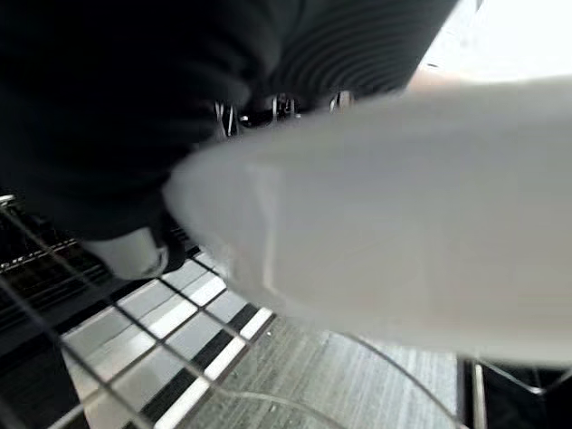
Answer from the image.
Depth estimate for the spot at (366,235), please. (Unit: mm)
69
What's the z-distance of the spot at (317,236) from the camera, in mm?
73
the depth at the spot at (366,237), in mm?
69
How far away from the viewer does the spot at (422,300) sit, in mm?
71
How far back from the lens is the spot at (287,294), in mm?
82
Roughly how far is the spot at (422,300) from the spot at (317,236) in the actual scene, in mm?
30
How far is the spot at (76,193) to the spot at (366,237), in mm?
71
